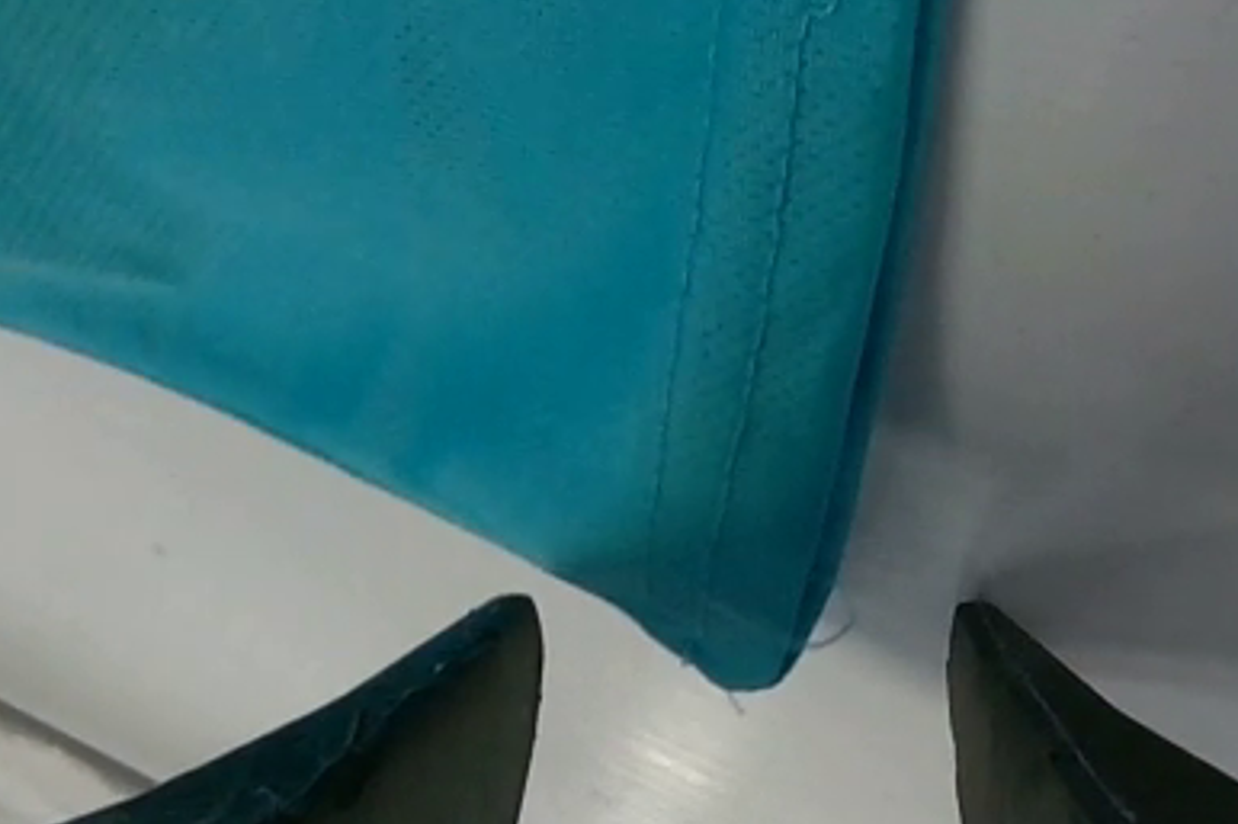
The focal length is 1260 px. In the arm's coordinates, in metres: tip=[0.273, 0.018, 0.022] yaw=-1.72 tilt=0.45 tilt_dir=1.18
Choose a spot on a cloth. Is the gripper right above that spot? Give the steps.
Cloth: pixel (421, 84)
Where the gripper would land: (739, 630)
Gap right in the picture ≈ -0.038 m
Gap up in the picture ≈ 0.058 m
Picture right, in the arm's axes = (cos(yaw), sin(yaw)) = (cos(-1.72), sin(-1.72)) = (-0.149, -0.989)
Picture up, in the arm's axes = (-sin(yaw), cos(yaw)) = (0.989, -0.149)
Move = gap right · picture right + gap up · picture up = -0.038 · (-0.149, -0.989) + 0.058 · (0.989, -0.149) = (0.063, 0.029) m
Target = tip + move = (0.273, 0.018) + (0.063, 0.029) = (0.336, 0.047) m
Distance to move = √(0.063² + 0.029²) = 0.069 m
Lined up (within 0.02 m)? 0.069 ≥ 0.02, so no
